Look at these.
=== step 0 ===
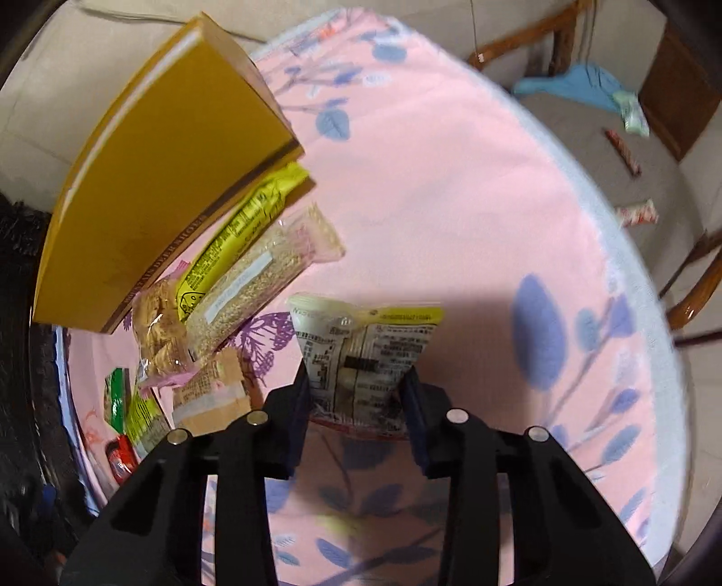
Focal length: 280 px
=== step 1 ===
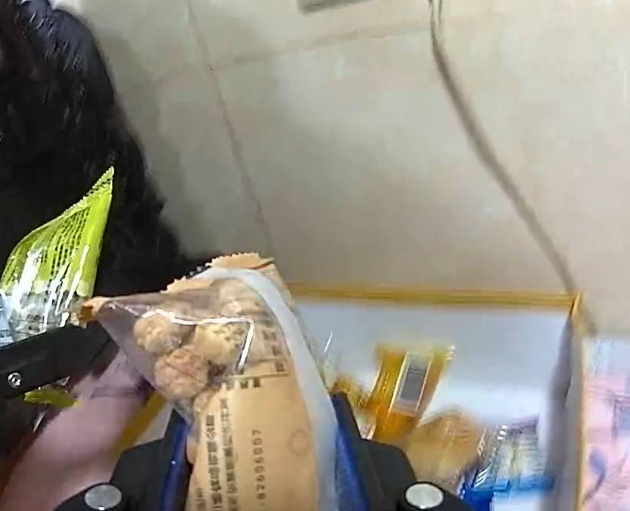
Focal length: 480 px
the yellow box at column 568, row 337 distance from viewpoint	362 mm.
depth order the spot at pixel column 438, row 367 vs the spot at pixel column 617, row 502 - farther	The spot at pixel column 438, row 367.
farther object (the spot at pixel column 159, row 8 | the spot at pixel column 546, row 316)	The spot at pixel column 159, row 8.
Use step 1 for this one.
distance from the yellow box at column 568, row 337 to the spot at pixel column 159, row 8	526 mm.
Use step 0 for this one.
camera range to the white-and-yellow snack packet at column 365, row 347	99 mm.
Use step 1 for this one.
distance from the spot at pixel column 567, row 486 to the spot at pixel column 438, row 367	175 mm.
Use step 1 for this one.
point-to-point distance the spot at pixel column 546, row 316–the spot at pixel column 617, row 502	172 mm.
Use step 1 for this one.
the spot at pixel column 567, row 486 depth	256 mm.
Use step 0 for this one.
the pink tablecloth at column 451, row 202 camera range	144 mm.
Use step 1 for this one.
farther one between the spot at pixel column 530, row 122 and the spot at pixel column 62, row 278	The spot at pixel column 530, row 122.
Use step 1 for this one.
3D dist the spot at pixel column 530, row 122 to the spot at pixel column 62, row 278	385 mm.
